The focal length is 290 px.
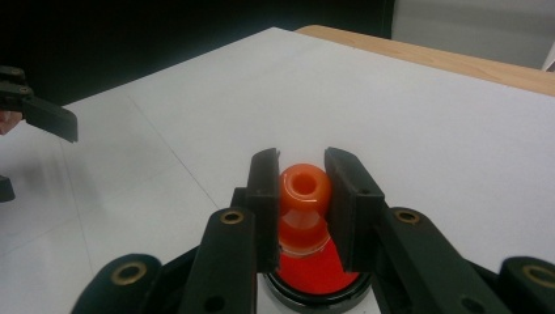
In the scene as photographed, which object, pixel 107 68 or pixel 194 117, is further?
pixel 107 68

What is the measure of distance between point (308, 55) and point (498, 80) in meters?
0.235

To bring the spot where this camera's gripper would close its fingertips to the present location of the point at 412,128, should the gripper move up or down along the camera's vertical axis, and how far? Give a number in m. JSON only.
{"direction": "up", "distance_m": 0.032}

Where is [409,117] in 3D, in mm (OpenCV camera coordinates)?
(126, -38, 270)

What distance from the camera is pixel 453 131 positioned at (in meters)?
0.246

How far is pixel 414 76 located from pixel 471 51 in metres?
1.345

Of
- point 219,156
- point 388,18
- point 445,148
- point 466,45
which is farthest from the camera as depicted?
point 388,18

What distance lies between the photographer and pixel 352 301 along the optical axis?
0.471 feet

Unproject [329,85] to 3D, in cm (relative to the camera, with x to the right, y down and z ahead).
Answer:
(6.2, -8.5, 33.9)

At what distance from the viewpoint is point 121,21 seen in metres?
0.466

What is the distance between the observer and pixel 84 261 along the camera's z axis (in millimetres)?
199

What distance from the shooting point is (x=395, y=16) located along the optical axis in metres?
1.532

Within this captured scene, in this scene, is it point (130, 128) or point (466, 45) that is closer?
point (130, 128)

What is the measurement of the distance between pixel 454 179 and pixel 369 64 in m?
0.209

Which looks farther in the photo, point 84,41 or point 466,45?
point 466,45

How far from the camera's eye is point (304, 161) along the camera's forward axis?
0.801ft

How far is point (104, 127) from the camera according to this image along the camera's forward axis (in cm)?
33.8

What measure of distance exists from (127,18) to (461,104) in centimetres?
50.5

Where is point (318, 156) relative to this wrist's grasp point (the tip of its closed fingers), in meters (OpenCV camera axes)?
(0.027, -0.007, 0.135)

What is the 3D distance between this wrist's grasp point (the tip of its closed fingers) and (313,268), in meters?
0.073

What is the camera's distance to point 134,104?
1.225 ft

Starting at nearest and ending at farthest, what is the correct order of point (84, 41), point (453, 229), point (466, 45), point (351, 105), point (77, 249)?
1. point (453, 229)
2. point (77, 249)
3. point (351, 105)
4. point (84, 41)
5. point (466, 45)

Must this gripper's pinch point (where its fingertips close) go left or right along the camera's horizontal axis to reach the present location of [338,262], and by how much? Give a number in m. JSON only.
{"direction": "right", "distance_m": 0.026}

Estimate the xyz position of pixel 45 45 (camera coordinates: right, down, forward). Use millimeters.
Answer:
(-334, -161, 408)

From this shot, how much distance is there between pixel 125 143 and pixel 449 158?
31.2 centimetres

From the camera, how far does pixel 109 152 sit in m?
0.298

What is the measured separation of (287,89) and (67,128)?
0.737 feet
